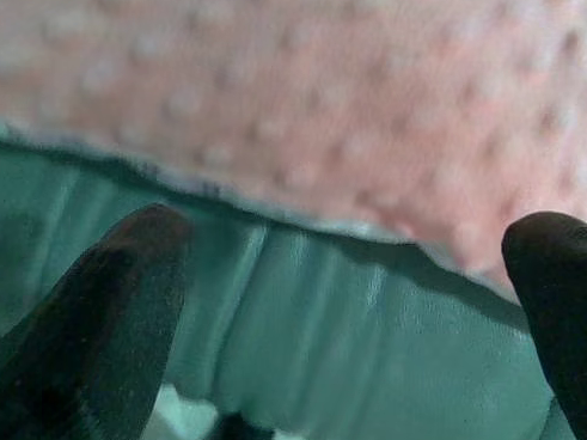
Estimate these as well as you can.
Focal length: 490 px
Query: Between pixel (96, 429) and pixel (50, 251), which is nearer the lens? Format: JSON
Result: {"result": "pixel (96, 429)"}
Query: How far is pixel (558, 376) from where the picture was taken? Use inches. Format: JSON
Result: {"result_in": 3.2}
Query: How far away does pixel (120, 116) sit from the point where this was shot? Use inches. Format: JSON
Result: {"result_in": 6.0}
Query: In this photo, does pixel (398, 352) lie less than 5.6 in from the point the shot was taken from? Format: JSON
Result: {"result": false}
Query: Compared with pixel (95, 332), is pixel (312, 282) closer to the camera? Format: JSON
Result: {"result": false}
